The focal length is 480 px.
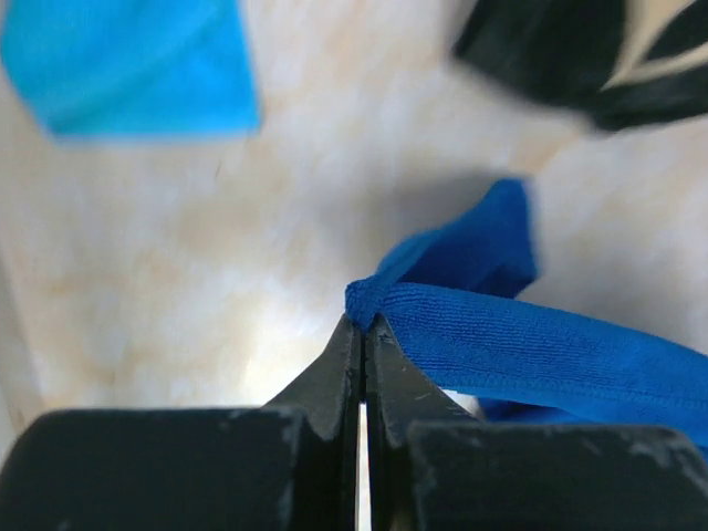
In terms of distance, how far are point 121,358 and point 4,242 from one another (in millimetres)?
92

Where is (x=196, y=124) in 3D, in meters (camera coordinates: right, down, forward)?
(-0.095, -0.085, 0.288)

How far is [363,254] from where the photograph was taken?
32.4 cm

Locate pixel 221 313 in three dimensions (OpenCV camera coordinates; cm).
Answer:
(-8.4, 3.1, 30.7)

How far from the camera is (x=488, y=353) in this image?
178 mm

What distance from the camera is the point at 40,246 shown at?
0.912 ft

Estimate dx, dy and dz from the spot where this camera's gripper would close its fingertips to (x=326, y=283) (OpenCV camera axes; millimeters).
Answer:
(-22, -7, 172)

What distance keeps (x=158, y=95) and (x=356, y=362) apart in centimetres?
24.0

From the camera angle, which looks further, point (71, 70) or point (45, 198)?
point (45, 198)

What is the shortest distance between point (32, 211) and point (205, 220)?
95 mm

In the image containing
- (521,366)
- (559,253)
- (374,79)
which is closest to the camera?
(521,366)

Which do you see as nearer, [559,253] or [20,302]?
[20,302]

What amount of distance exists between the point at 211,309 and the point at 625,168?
1.072ft

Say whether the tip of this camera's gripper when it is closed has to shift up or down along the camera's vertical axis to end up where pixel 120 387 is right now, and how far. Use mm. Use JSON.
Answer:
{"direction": "down", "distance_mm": 56}

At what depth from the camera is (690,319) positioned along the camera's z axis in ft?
1.32

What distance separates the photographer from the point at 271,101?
0.30m

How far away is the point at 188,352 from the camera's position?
0.999ft

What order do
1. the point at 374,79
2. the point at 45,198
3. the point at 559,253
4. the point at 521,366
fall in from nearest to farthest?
the point at 521,366 → the point at 45,198 → the point at 374,79 → the point at 559,253

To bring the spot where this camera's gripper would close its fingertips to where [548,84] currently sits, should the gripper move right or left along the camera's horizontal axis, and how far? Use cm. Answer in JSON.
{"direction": "right", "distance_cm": 12.2}

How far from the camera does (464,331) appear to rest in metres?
0.18

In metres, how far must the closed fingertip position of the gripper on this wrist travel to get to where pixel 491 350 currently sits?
0.06

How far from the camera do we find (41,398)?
28.7 cm

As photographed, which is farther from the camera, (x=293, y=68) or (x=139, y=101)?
(x=293, y=68)

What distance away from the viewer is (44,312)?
28.2 cm

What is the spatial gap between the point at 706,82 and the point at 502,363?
0.24 m

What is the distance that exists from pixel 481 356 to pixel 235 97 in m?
0.21

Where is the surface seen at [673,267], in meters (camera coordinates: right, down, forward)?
(0.267, 0.001, 0.390)
